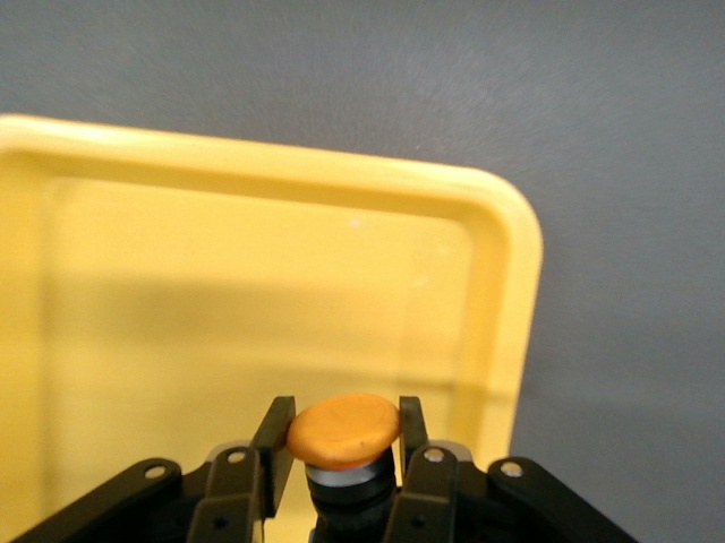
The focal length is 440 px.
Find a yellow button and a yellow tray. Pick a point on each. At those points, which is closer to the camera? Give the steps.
Yellow button: pixel (343, 432), depth: about 13.3 cm
Yellow tray: pixel (193, 277), depth: about 22.5 cm
Compare the depths: 13.3 < 22.5
Answer: yellow button
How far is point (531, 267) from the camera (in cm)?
19.8
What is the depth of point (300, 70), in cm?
21.2
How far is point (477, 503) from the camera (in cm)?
10.4
